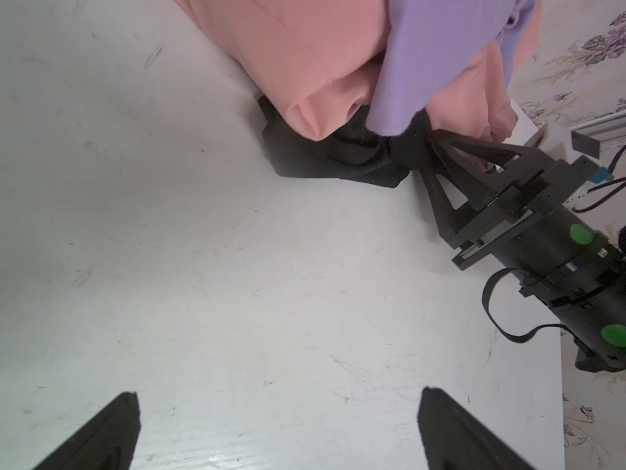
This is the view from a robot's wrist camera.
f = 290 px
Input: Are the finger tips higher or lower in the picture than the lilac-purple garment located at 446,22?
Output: In the picture, the finger tips appear lower than the lilac-purple garment located at 446,22.
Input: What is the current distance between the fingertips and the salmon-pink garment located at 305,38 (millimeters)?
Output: My estimate: 146mm.
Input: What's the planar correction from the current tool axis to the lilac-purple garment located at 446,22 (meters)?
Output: Go 0.092m right and 0.117m up.
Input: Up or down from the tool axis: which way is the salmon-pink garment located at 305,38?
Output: The gripper should go up.
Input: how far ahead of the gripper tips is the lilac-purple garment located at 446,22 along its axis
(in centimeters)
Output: Looks like 12.9cm.
